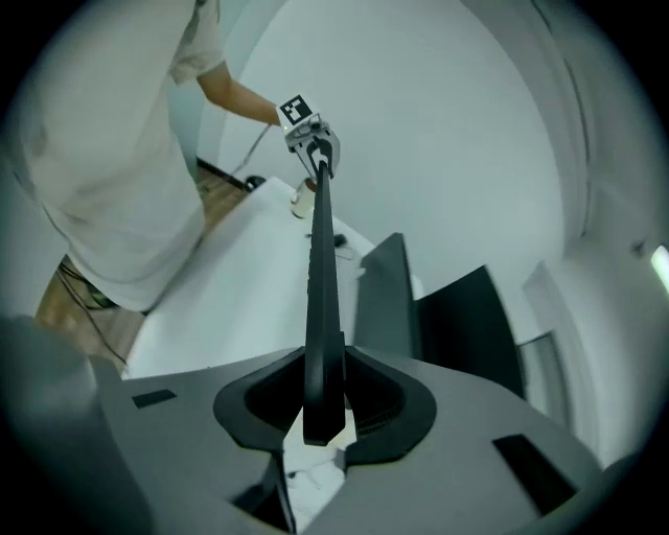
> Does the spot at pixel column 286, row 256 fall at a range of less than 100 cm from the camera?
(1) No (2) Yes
2
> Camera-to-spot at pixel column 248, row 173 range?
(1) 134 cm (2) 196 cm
1
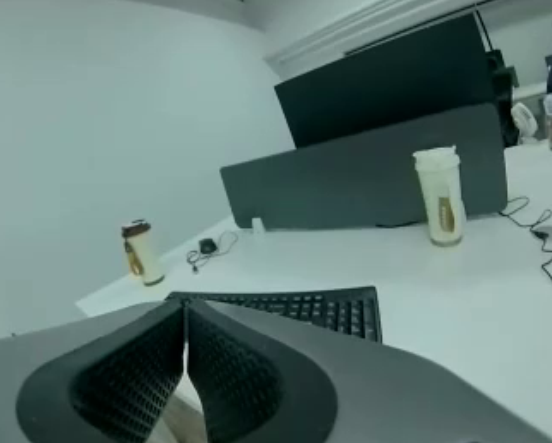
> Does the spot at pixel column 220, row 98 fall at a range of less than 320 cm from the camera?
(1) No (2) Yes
2
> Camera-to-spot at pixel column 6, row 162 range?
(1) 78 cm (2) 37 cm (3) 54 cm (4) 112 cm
1
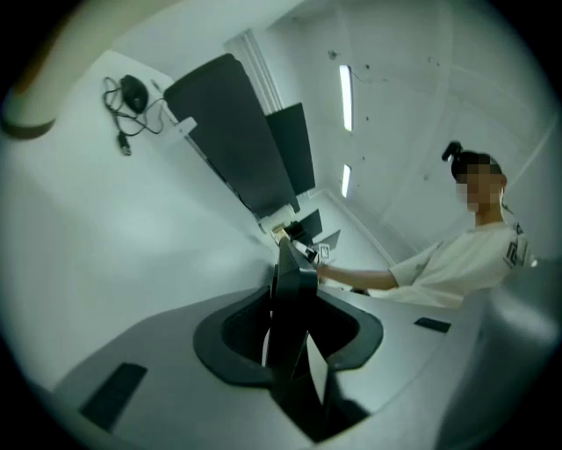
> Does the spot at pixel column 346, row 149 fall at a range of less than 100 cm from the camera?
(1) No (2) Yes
1
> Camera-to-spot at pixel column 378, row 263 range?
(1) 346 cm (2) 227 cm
1
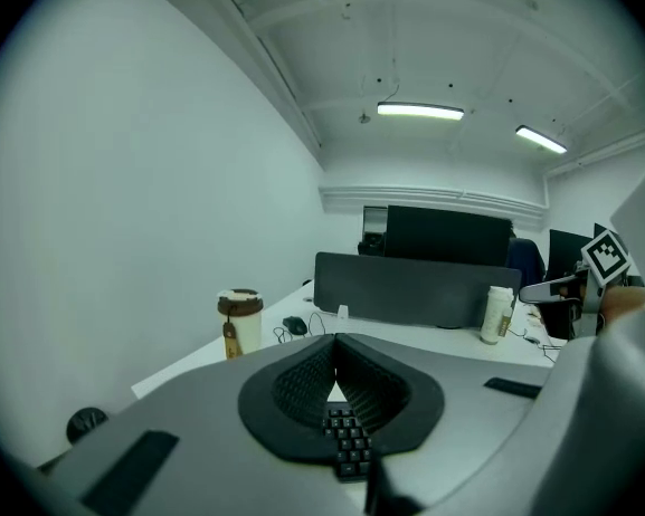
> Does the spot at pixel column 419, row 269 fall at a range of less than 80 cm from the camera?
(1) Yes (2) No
1
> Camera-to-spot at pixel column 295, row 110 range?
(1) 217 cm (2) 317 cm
1
